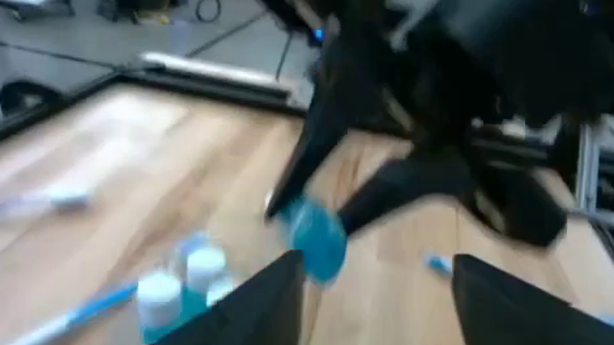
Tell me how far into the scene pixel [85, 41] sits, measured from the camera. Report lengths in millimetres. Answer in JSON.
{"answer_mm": 3489}
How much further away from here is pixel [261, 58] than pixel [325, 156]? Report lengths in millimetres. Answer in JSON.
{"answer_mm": 3403}
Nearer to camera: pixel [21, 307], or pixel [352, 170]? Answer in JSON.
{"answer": "pixel [21, 307]"}
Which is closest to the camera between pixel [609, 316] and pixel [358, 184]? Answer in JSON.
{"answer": "pixel [609, 316]"}
